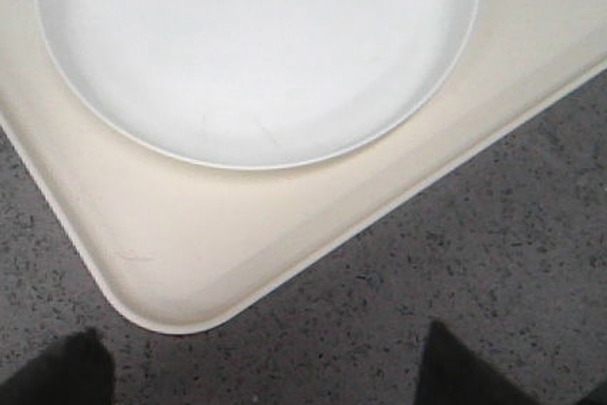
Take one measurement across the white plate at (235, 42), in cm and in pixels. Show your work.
Actual span ≈ 17.3 cm
Opposite edges: (47, 42), (463, 42)
Apparent span = 463 − 47 = 416 px
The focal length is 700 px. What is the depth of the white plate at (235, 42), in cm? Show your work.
Depth = focal length × actual span / apparent span = 700 × 17.3 / 416 = 29.1 cm
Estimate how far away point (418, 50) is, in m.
0.30
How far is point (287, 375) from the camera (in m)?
0.26
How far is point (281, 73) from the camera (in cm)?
30.0
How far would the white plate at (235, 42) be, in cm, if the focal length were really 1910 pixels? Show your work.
Depth = focal length × actual span / apparent span = 1910 × 17.3 / 416 = 79.4 cm
